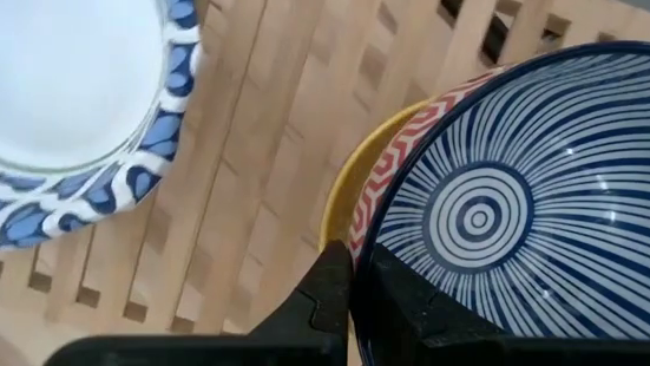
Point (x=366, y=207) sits 10 cm from the camera.
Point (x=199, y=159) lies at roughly 20 cm from the camera.
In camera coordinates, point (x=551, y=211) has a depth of 14 cm.
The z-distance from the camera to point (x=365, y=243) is 9 cm.
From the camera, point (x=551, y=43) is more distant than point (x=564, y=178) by 7 cm.
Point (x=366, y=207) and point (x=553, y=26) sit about 17 cm from each other.
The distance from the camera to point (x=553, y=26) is 20 cm.
